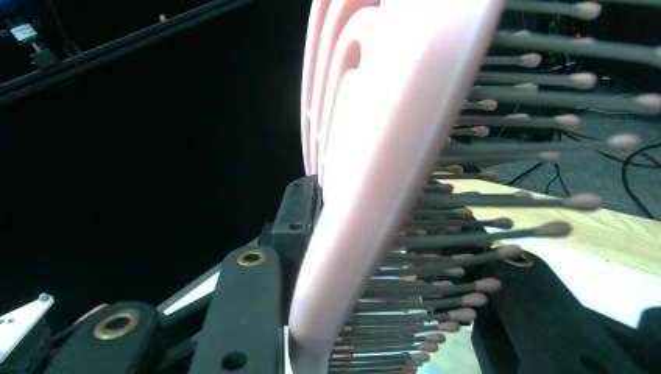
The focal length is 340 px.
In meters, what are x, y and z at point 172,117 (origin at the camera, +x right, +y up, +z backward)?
(-0.452, 0.197, -0.970)

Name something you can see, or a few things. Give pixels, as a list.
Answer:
- brush [374, 156]

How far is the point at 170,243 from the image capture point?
3.557ft

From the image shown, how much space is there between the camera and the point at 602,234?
1.191 feet

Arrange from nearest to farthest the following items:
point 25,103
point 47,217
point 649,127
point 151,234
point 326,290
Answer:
point 326,290, point 25,103, point 47,217, point 151,234, point 649,127

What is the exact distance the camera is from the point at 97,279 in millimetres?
988

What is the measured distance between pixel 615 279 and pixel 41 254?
46.53 inches

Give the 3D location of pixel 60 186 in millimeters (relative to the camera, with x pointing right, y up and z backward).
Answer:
(-699, 0, -871)

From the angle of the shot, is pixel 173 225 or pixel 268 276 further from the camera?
pixel 173 225

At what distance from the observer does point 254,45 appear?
103.0 centimetres

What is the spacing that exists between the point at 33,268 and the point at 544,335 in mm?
1185

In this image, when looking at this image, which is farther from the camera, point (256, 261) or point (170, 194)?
point (170, 194)

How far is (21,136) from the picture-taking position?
0.799 metres

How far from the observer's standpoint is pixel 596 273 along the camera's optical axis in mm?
318

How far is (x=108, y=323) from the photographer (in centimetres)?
5.6

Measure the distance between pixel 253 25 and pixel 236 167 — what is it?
1.454 feet

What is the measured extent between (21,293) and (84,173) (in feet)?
1.171

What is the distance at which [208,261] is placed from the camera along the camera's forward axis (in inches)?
46.54
